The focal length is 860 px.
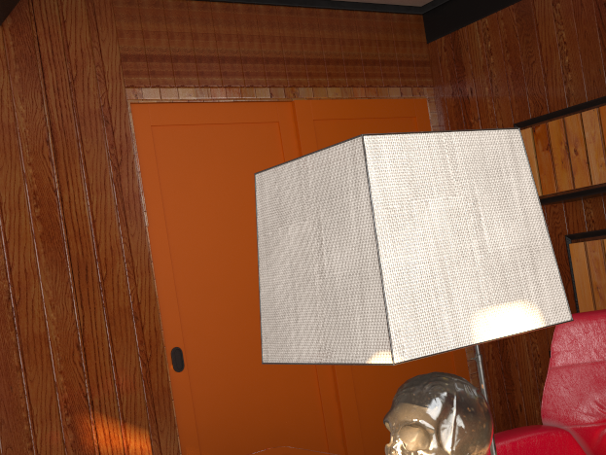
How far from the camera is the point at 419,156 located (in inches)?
42.2

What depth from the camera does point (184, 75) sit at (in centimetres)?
400

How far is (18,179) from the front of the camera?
11.7 ft

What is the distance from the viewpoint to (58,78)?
3.70 metres

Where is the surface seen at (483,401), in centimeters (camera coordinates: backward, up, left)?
(-120, -25, -26)

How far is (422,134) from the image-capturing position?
1.08 m

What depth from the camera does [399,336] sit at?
1000 millimetres

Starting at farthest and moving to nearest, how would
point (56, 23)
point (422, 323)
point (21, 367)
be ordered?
point (56, 23), point (21, 367), point (422, 323)

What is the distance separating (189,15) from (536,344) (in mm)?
2342

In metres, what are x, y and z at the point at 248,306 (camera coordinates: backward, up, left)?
(-4.08, -0.37, 0.25)

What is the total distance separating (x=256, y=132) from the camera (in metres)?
4.22

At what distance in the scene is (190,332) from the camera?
3.92m

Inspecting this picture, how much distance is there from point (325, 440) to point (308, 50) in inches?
76.7

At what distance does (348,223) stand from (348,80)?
3515 millimetres

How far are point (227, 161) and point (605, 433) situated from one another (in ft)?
7.33

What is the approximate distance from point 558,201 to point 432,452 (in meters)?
2.83

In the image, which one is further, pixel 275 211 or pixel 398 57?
pixel 398 57

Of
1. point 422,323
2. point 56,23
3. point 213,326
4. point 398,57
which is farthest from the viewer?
point 398,57

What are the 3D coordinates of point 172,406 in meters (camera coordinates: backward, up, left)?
(-3.77, -0.78, 0.56)

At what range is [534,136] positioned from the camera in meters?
3.79

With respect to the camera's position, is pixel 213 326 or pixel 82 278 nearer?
pixel 82 278

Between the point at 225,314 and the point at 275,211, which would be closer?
the point at 275,211

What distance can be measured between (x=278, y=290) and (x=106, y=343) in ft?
8.54
